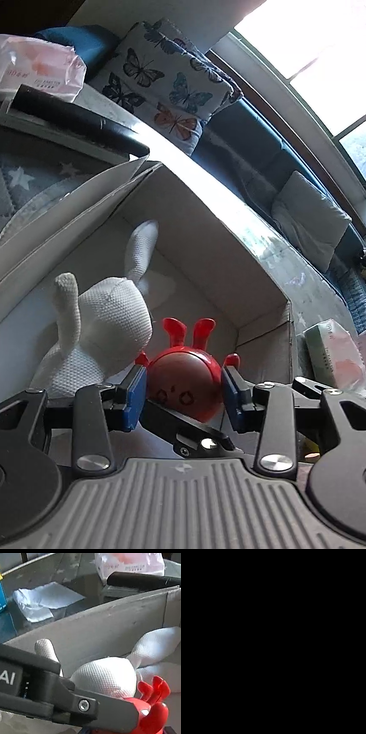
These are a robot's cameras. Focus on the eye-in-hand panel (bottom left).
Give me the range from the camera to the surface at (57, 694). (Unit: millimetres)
It's about 78 mm away.
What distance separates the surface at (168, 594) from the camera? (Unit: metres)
Roughly 0.244 m from the viewpoint.
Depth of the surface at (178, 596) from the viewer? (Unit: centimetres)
I'd estimate 25.0 cm.
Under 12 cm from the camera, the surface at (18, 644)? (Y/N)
N.
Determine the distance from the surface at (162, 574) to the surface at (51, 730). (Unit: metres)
approx 0.354 m
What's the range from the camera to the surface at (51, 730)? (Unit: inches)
Estimated at 7.2 in.
